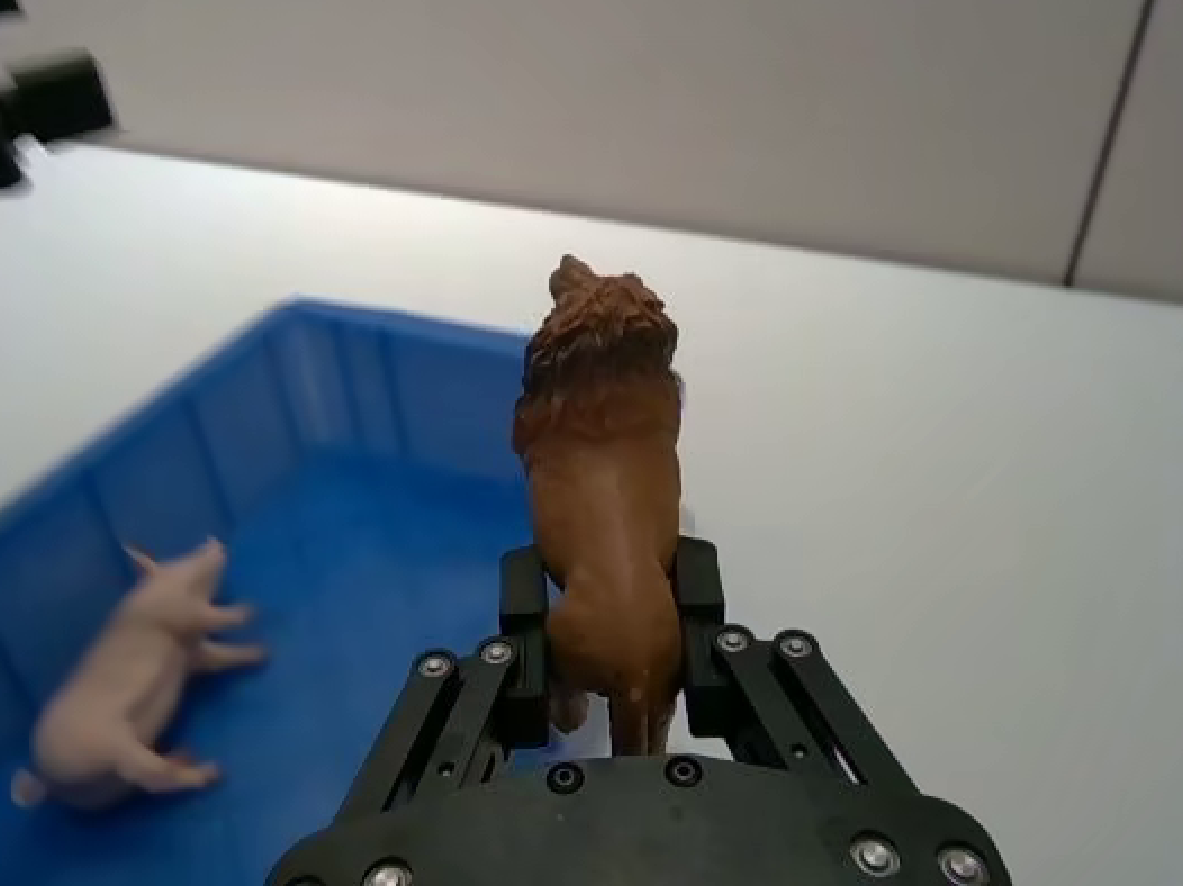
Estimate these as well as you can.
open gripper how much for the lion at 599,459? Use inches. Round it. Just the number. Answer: 1
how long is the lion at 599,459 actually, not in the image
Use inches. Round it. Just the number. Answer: 3
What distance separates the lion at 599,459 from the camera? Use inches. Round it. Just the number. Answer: 6
